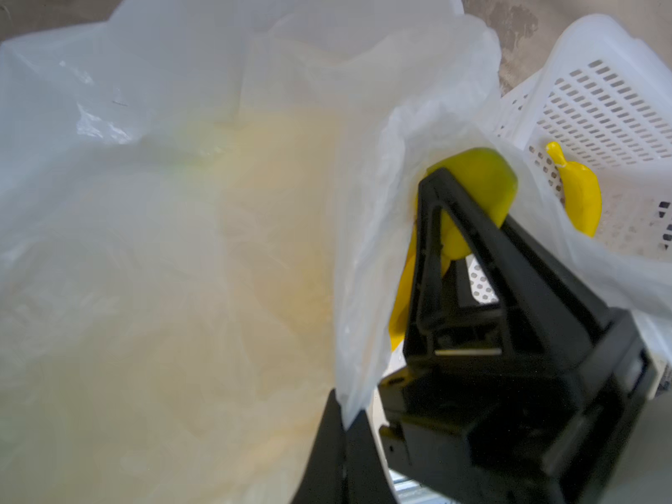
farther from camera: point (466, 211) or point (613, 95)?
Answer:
Point (613, 95)
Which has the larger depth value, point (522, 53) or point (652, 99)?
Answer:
Point (522, 53)
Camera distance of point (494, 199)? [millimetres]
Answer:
111 mm
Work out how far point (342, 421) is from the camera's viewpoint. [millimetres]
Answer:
78 mm
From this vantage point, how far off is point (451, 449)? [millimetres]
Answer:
89 mm
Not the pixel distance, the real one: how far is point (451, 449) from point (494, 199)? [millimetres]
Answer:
86 mm
